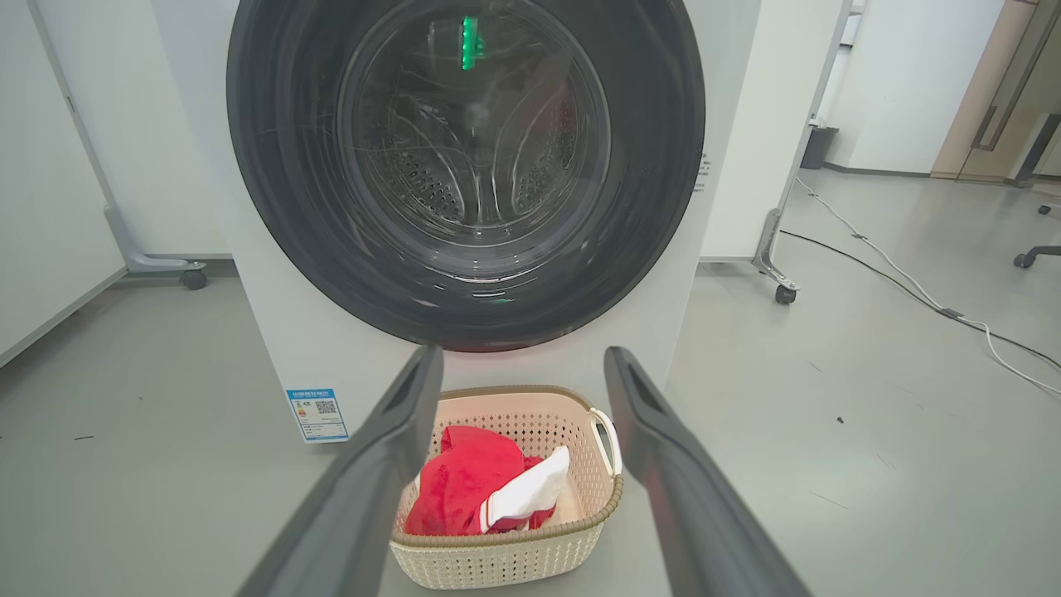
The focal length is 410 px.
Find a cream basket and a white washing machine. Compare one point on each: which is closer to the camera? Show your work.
Cream basket: pixel (543, 415), depth ~ 56.6 cm
White washing machine: pixel (462, 156), depth ~ 46.6 cm
Depths: 46.6 < 56.6
Closer: white washing machine
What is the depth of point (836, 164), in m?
2.839
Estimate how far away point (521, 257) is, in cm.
50.0
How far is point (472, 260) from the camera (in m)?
0.505
